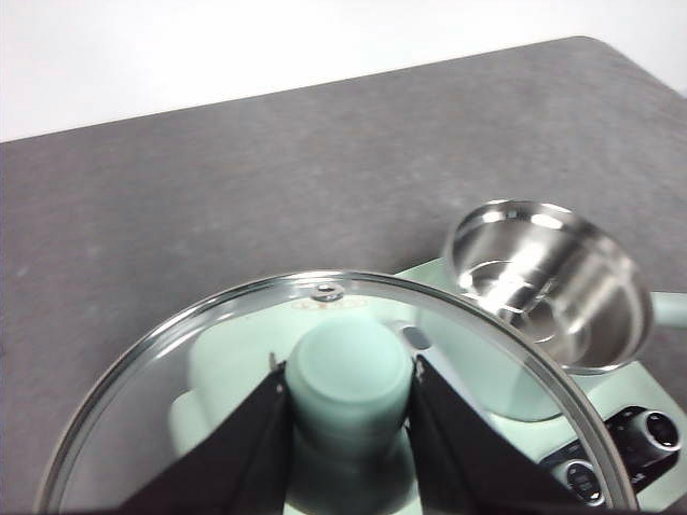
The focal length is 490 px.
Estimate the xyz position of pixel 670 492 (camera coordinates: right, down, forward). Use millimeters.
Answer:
(239, 173, 354)

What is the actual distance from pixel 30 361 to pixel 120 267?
0.370 ft

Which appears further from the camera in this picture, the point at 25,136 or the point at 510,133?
the point at 510,133

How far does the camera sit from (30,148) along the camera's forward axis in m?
0.57

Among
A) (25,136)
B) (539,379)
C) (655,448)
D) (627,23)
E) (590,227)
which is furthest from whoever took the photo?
(627,23)

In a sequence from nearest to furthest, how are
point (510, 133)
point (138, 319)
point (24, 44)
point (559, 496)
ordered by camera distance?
point (559, 496)
point (138, 319)
point (24, 44)
point (510, 133)

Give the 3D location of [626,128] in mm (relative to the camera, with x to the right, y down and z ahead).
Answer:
(434, -198, 750)

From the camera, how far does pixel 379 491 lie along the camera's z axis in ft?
0.35

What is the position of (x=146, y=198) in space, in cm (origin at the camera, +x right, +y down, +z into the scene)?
(-21.8, -6.5, 54.7)

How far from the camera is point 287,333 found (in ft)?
0.56

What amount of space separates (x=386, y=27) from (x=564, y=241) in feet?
1.49

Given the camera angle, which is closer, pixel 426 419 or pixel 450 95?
pixel 426 419

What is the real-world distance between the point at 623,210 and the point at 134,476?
2.162 feet

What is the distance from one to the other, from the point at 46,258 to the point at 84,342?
0.11 metres

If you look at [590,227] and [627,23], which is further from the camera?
[627,23]

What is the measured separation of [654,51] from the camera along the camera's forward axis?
42.90 inches

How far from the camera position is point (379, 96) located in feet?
2.36

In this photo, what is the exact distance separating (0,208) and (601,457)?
576mm

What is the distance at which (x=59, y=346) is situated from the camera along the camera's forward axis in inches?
16.81

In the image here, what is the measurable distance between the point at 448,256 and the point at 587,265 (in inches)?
5.41

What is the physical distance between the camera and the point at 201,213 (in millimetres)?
543

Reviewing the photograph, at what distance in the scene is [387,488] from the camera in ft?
0.35

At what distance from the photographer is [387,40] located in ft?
2.39
